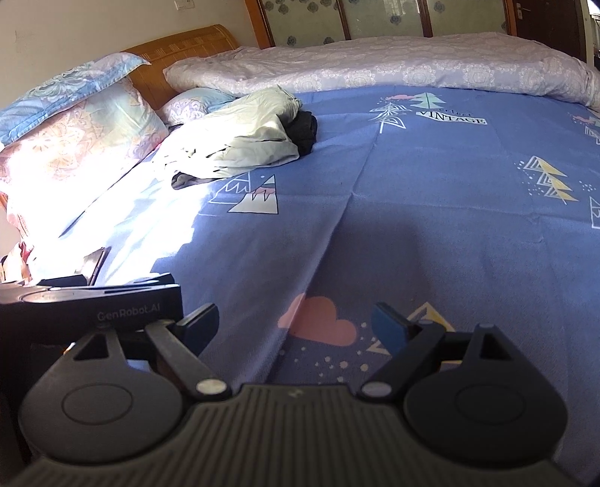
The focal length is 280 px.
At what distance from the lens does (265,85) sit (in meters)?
0.956

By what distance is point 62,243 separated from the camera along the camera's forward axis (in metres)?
0.551

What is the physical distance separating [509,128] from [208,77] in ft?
3.835

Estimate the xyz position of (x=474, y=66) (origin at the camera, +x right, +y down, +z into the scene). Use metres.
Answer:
(0.552, -0.535, 0.598)

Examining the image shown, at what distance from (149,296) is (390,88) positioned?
0.871 metres

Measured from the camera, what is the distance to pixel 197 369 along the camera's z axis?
0.212ft

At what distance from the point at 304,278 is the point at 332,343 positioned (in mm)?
83

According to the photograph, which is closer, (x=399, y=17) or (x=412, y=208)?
(x=412, y=208)

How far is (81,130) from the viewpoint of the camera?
638 mm

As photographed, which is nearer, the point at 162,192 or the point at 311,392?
the point at 311,392

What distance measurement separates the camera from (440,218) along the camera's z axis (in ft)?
0.996

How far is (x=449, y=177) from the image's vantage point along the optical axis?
0.363 m

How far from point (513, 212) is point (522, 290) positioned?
5.11 inches

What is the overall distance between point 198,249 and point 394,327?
32.3 cm

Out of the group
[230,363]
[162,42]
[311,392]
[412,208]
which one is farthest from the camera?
[162,42]

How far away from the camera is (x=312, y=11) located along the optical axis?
1722 mm

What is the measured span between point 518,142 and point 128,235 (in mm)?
779

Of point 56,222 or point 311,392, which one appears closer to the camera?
point 311,392

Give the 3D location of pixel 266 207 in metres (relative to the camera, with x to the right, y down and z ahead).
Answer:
(-0.041, -0.050, 0.415)

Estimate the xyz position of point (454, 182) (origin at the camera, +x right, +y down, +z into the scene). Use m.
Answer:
(0.231, -0.085, 0.351)

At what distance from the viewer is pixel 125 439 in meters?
0.035

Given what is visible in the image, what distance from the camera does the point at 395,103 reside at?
65.0 centimetres

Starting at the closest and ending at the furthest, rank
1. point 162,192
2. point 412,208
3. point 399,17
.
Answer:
point 412,208 < point 162,192 < point 399,17
